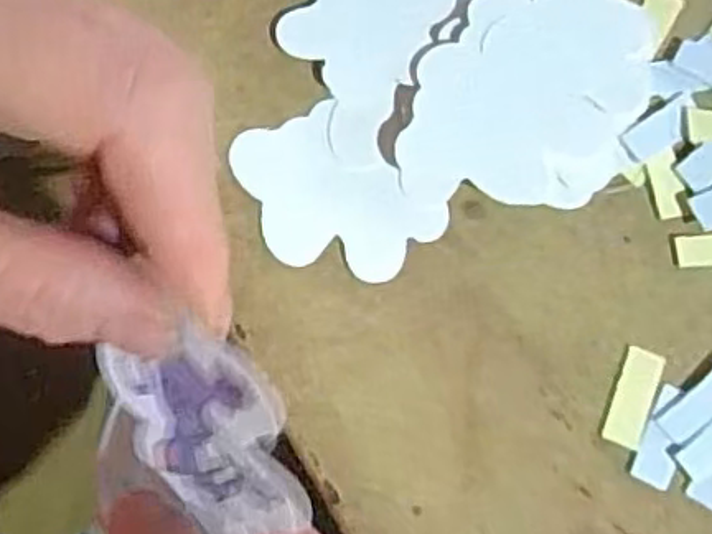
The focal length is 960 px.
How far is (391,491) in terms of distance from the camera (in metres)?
0.268

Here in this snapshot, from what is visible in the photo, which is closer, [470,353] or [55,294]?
[55,294]

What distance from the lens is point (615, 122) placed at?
0.295 m

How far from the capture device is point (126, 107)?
15.3cm

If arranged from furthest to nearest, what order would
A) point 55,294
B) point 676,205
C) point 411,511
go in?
point 676,205 → point 411,511 → point 55,294

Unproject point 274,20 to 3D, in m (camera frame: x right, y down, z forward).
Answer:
(-0.025, -0.077, 0.294)

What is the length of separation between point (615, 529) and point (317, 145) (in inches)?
5.39

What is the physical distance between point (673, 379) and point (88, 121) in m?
0.195

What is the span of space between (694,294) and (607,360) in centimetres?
3.4

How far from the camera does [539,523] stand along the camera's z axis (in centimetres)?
27.3

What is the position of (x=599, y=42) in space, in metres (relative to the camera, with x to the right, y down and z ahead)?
(0.074, -0.069, 0.298)

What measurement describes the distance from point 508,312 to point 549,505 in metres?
0.054

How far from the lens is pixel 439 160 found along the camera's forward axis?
28.6 cm

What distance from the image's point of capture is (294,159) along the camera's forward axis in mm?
286

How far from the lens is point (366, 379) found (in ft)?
0.903

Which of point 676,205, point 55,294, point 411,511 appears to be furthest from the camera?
point 676,205

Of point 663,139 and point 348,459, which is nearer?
point 348,459

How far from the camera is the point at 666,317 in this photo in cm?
28.9

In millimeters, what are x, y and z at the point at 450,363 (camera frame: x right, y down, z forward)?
(27, 28, 280)

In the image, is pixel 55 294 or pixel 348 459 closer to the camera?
pixel 55 294

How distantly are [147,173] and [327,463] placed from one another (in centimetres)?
13.3

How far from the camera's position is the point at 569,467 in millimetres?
278

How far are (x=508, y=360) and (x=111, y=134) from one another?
16.1 centimetres
